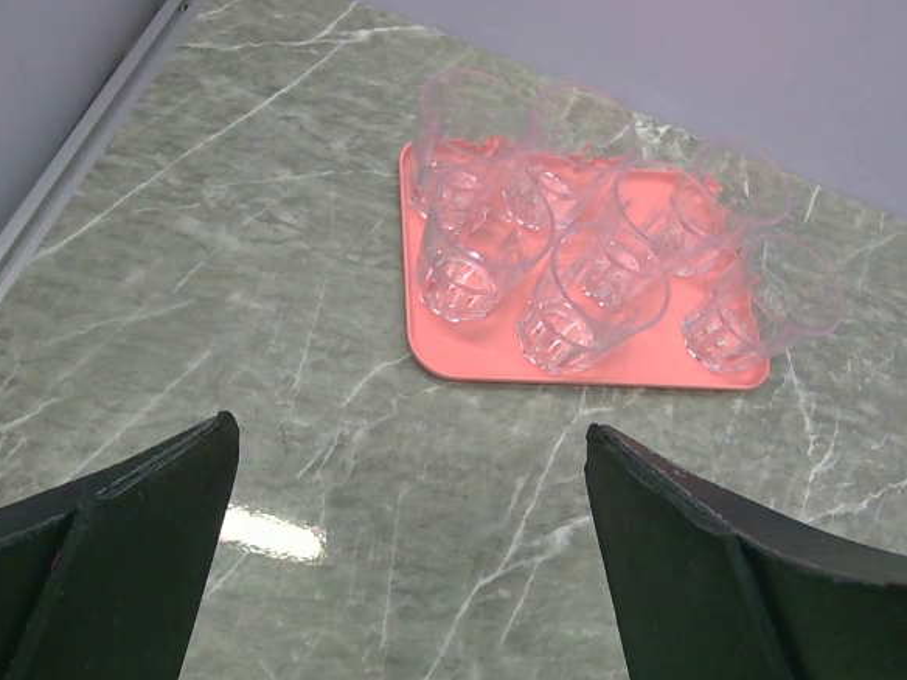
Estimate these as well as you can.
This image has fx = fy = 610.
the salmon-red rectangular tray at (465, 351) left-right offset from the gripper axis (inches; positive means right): 1.0
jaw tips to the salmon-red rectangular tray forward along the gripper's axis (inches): 8.2
